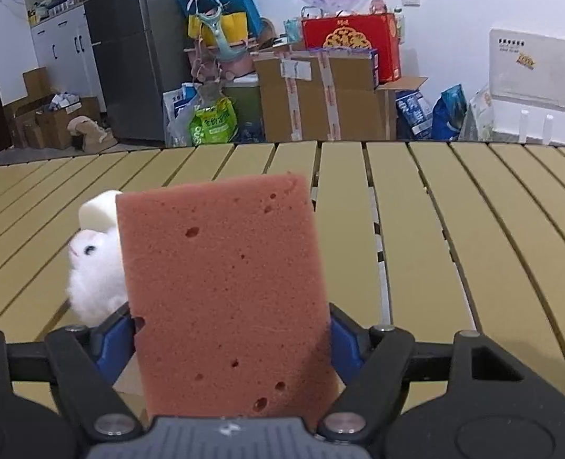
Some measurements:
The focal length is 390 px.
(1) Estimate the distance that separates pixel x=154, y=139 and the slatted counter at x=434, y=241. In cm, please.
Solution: 210.6 cm
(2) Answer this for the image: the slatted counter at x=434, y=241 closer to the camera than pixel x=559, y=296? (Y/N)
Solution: N
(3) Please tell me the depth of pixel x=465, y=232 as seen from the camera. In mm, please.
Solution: 321 mm
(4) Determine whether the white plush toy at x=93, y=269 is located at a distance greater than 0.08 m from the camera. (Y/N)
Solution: Y
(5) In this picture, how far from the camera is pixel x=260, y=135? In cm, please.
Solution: 199.0 cm
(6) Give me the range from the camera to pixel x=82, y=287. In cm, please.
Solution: 18.9 cm
